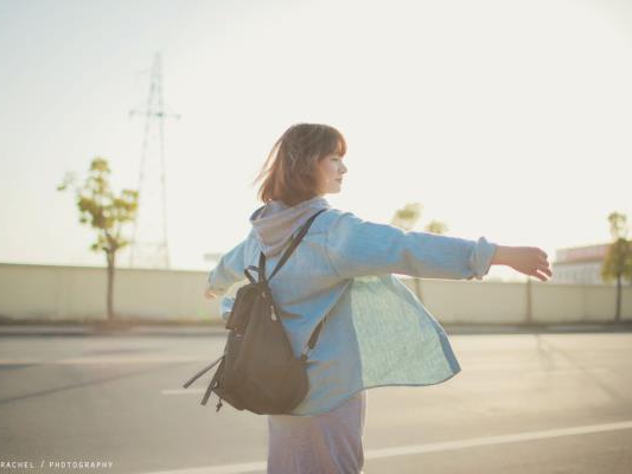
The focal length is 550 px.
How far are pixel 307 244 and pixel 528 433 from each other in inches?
167

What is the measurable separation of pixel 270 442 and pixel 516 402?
17.9 feet

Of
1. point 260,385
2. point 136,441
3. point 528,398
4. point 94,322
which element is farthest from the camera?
point 94,322

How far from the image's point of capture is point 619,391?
7405 mm

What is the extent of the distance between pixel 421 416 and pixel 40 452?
11.5ft

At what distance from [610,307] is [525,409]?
32.6 metres

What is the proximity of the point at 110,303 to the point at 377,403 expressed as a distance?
49.4 feet

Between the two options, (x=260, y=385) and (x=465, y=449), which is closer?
(x=260, y=385)

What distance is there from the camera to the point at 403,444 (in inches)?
180

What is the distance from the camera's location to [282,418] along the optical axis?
5.64 ft

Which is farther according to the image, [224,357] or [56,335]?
[56,335]

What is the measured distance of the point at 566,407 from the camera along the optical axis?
6.27 m

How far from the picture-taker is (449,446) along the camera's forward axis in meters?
4.55

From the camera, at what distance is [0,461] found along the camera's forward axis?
12.6 ft

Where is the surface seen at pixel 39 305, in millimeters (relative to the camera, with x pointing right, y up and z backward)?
(-9927, -2449, -19459)

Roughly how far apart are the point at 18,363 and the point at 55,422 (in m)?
3.87

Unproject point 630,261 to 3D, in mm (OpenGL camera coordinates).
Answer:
(19315, -1494, -33991)

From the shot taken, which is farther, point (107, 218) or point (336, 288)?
point (107, 218)

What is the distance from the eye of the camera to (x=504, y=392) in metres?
7.03

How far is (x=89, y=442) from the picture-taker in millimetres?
4334

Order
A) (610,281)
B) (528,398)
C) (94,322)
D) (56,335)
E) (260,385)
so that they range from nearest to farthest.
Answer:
(260,385) < (528,398) < (56,335) < (94,322) < (610,281)

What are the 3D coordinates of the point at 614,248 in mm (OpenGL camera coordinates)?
(18692, -704, -34573)

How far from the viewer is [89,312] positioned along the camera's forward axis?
801 inches
